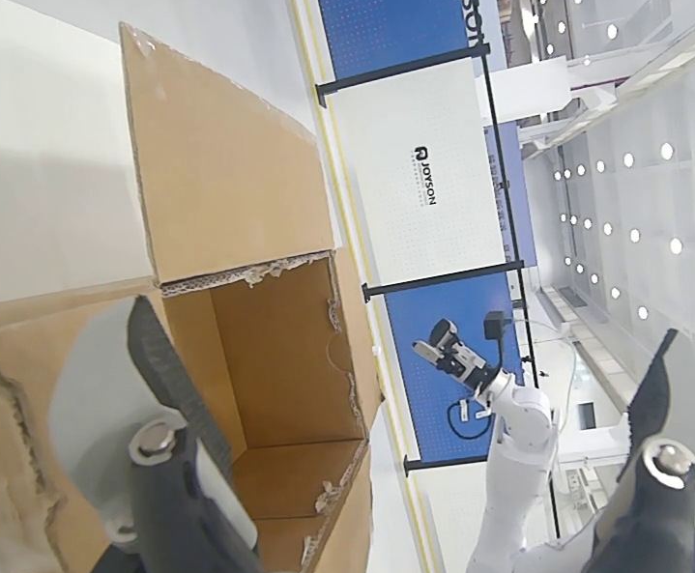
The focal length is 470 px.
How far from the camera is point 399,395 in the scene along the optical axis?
3291 millimetres

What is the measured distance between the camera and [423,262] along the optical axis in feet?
10.272

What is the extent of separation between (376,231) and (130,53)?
2976mm

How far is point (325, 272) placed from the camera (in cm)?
52.5

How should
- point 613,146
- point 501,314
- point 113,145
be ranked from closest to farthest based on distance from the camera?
point 113,145 → point 501,314 → point 613,146

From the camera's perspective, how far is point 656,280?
585.2 cm

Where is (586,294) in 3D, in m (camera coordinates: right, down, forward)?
(3.930, 0.110, 7.155)

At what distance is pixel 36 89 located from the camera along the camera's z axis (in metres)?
0.390

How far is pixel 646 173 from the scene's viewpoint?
5821 millimetres

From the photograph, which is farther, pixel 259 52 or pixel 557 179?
pixel 557 179

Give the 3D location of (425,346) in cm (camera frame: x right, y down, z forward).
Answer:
(13.6, 10.5, 80.0)

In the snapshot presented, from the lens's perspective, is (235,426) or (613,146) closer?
(235,426)

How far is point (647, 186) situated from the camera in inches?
230.56

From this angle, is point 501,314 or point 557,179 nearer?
point 501,314

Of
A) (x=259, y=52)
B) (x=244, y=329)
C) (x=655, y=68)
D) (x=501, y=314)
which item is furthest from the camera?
(x=655, y=68)

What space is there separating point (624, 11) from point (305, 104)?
16.139 feet

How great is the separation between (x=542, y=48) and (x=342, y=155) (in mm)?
5797

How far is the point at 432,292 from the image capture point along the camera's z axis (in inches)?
125.45

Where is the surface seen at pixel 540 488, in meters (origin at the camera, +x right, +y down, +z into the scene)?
(0.325, 0.344, 0.726)

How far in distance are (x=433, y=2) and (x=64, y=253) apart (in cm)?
306.6

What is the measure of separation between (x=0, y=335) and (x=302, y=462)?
0.313m

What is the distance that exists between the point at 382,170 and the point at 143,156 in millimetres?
2964

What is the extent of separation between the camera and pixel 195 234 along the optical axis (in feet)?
0.843
